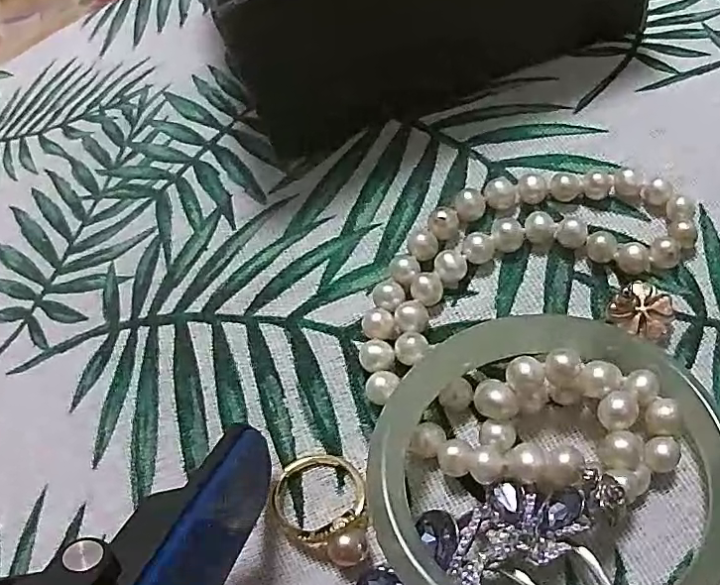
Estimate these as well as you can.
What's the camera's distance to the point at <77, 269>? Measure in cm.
17.9 centimetres
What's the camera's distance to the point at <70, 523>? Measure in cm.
13.7 centimetres
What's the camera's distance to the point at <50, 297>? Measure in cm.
17.6 centimetres
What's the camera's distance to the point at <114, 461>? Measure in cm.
14.2 centimetres
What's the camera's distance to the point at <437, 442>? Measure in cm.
11.9 centimetres
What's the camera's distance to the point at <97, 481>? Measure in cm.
14.1 centimetres
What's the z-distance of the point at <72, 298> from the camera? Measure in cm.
17.3 centimetres
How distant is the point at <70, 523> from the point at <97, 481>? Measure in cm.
1.4 centimetres
